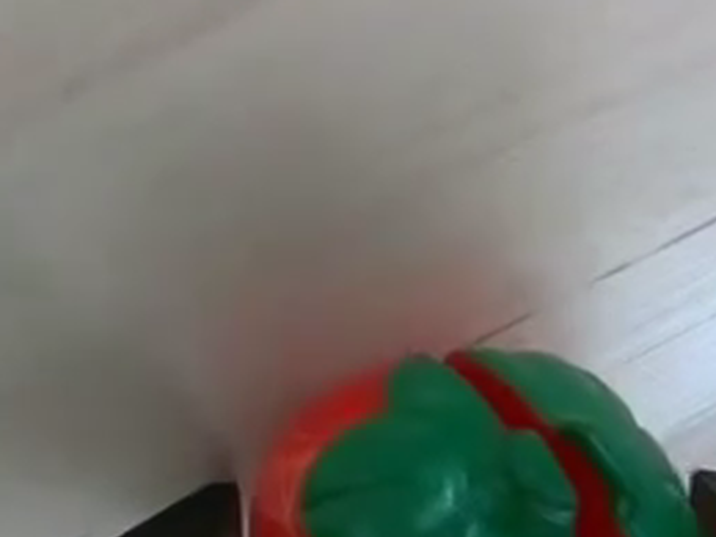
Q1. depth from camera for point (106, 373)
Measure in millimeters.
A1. Approx. 96 mm

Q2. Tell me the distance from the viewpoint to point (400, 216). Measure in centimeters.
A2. Approx. 9.7 cm

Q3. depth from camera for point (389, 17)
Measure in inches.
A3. Approx. 3.5 in

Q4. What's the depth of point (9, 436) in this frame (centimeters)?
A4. Approx. 9.6 cm

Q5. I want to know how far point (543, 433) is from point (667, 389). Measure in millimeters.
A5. Approx. 38 mm

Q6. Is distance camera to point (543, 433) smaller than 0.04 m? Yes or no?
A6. No

